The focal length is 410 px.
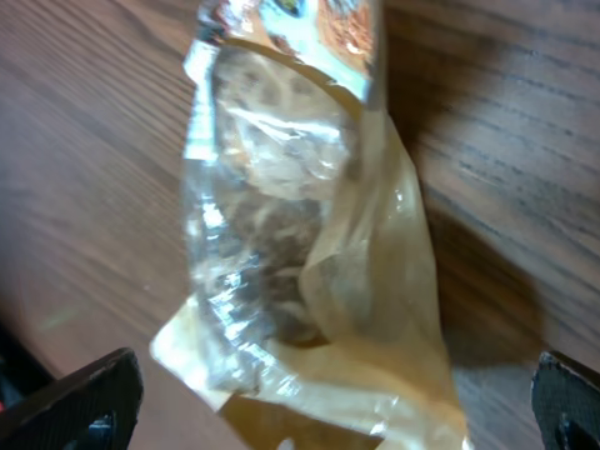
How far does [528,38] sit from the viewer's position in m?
0.11

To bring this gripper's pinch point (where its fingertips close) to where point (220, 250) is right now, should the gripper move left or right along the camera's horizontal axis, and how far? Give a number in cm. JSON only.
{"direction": "left", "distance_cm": 3.1}

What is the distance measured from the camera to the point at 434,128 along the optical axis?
0.13 meters

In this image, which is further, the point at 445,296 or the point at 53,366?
the point at 53,366

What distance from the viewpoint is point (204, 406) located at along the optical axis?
10.54 inches

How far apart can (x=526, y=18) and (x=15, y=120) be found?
325mm

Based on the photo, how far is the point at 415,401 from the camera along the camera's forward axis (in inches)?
4.47

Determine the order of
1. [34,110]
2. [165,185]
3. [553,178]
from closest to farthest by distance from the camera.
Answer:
[553,178]
[165,185]
[34,110]

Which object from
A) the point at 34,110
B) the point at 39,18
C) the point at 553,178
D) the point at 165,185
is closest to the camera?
the point at 553,178

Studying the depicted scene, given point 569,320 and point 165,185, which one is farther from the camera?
point 165,185

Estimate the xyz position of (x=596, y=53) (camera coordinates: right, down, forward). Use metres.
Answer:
(0.080, -0.046, 0.101)

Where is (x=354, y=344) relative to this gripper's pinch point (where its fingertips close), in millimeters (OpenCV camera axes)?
(8, 1, 25)

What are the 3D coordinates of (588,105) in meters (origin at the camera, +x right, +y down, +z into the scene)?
(0.080, -0.033, 0.106)

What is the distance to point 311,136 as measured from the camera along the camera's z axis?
0.350ft

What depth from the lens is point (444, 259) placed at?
14.4 cm

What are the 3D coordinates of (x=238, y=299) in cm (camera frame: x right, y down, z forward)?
(-1.8, 2.2, 12.3)

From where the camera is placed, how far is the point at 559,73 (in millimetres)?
108

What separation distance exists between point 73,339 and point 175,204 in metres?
0.21

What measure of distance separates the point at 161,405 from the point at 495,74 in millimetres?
300

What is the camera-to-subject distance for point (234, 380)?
0.13 m

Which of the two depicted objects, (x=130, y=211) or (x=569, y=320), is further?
(x=130, y=211)

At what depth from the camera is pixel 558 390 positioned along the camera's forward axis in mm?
80

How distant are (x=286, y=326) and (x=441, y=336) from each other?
0.06m

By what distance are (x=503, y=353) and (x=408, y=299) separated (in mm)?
44

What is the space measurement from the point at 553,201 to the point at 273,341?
0.10 meters

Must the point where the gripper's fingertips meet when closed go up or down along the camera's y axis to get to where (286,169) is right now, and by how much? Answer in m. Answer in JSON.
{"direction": "up", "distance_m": 0.050}

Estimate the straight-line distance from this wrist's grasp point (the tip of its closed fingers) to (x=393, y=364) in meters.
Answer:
0.03
